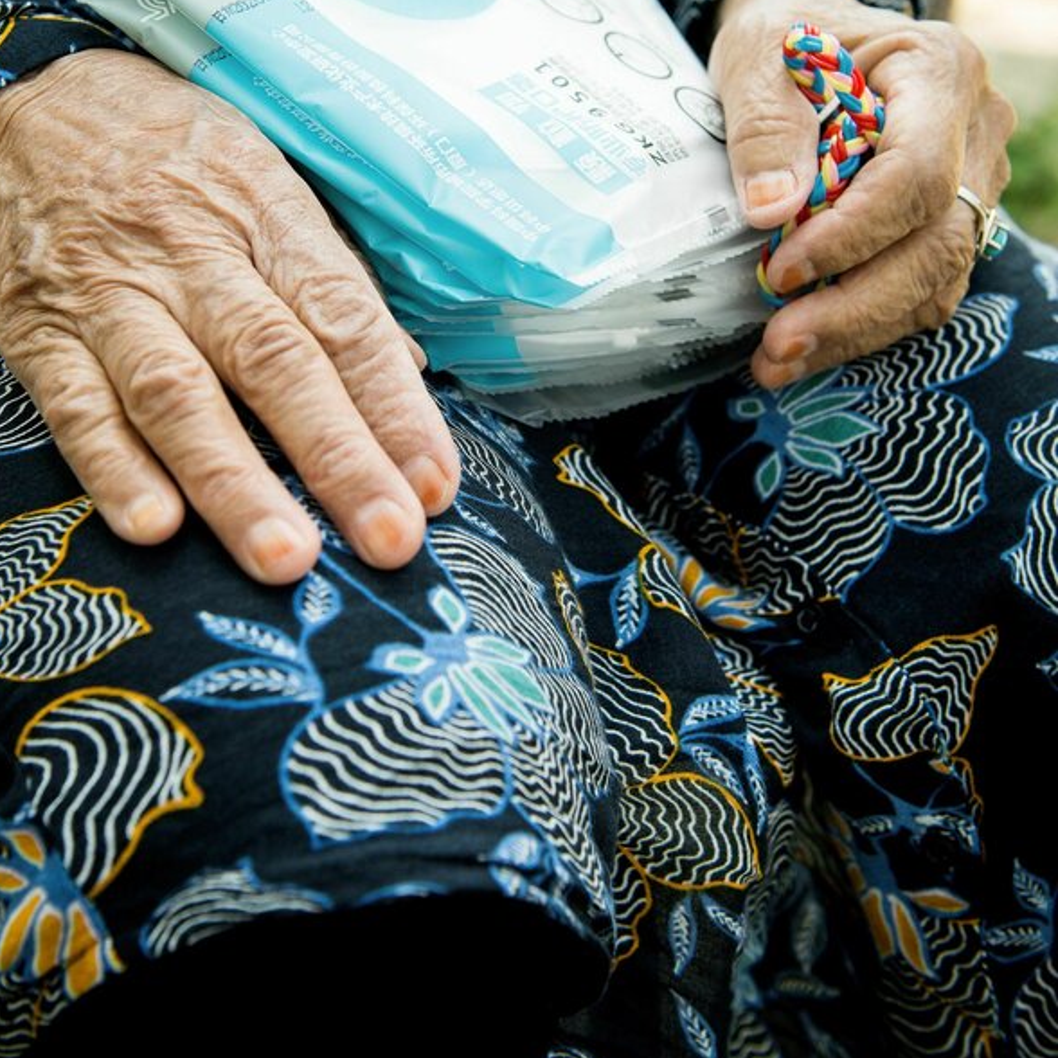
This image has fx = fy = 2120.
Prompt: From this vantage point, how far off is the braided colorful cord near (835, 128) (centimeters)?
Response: 53.0cm

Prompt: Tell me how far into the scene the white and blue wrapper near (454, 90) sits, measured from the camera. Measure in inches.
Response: 19.5in

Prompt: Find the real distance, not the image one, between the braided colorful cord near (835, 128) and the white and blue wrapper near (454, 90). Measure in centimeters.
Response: 10.2cm

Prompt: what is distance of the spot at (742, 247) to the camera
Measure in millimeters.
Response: 517mm

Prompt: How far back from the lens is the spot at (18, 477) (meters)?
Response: 0.465m

